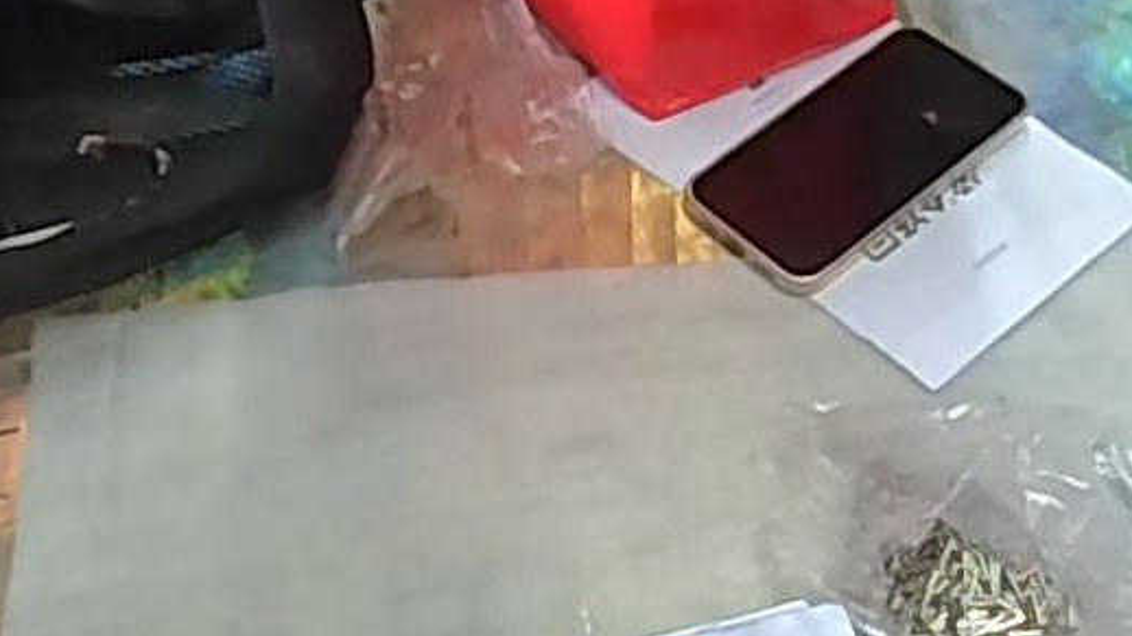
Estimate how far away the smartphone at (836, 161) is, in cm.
55.8
